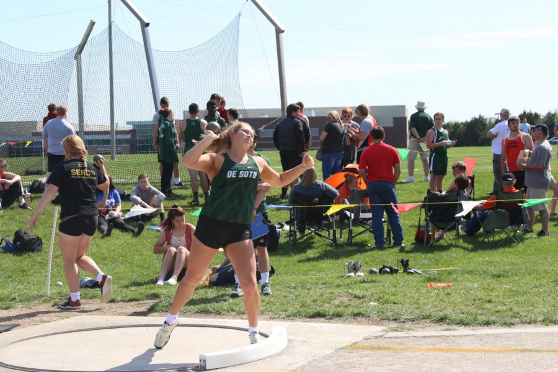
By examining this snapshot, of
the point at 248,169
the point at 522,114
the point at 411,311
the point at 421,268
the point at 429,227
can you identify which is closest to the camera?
the point at 248,169

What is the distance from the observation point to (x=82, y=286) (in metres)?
9.84

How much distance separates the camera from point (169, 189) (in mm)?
15984

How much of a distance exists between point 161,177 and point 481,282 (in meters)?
8.70

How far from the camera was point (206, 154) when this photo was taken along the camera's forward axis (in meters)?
5.84

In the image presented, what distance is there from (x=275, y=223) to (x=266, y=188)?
6005 mm

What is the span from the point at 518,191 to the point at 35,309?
26.5 ft

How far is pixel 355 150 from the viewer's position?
1645 centimetres

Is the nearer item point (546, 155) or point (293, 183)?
point (546, 155)

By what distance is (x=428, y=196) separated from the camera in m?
12.3

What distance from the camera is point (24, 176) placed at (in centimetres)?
1920

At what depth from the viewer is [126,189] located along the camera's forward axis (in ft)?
56.2

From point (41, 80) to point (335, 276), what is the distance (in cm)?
1187

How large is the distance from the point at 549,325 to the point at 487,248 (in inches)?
200

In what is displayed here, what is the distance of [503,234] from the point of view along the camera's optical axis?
1279 centimetres

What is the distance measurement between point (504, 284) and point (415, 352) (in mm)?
3400

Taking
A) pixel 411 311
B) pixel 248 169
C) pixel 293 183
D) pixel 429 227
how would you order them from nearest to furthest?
pixel 248 169 → pixel 411 311 → pixel 429 227 → pixel 293 183

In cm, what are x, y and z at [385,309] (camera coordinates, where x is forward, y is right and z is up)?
(760, 111, -130)

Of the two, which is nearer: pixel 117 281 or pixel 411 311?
pixel 411 311

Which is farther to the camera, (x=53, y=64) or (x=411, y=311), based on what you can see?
(x=53, y=64)

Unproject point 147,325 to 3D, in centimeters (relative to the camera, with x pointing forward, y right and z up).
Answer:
(721, -130, -138)

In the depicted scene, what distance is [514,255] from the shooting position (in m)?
11.3

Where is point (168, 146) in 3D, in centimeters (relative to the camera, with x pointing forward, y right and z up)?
(1581, -241, 86)
